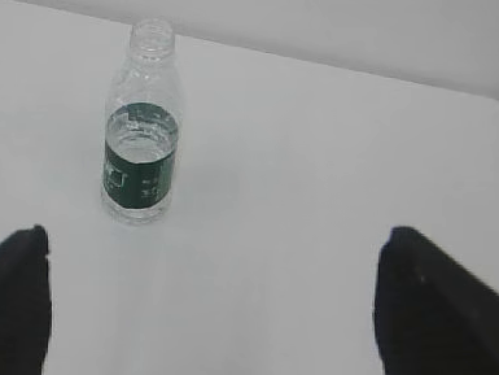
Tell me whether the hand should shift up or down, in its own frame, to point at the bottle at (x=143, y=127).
down
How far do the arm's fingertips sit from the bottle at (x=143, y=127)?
about 33.1 centimetres
